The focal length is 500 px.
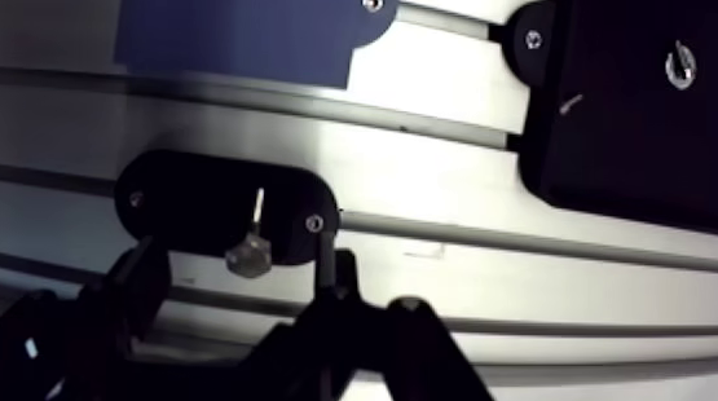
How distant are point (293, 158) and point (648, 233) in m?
0.210

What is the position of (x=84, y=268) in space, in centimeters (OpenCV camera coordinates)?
(-13.9, 3.5, 22.3)

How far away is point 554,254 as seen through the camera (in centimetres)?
25.4

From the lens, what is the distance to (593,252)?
261 millimetres

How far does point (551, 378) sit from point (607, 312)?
0.052 m

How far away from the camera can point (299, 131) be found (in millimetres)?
220

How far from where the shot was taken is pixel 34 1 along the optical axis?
18.5 centimetres

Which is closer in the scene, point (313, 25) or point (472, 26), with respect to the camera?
point (313, 25)

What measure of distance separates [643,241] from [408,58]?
0.177 metres

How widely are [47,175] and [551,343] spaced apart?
29.4cm

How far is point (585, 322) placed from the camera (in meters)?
0.268

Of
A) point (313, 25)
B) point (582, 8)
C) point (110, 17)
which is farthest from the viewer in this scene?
point (582, 8)

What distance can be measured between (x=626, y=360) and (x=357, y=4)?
0.927 feet

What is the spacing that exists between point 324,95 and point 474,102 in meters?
0.070

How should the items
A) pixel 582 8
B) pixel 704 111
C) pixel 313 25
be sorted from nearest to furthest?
pixel 313 25, pixel 582 8, pixel 704 111

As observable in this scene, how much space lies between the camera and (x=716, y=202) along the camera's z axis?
25.9 cm

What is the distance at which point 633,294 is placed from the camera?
0.269 m

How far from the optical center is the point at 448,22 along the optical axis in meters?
0.221

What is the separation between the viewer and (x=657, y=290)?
271 mm

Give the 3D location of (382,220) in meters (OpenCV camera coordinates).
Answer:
(0.011, 0.010, 0.240)

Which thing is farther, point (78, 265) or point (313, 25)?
point (78, 265)

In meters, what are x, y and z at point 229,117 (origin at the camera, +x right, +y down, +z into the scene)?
(-0.057, -0.037, 0.214)

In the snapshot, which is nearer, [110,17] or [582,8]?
[110,17]
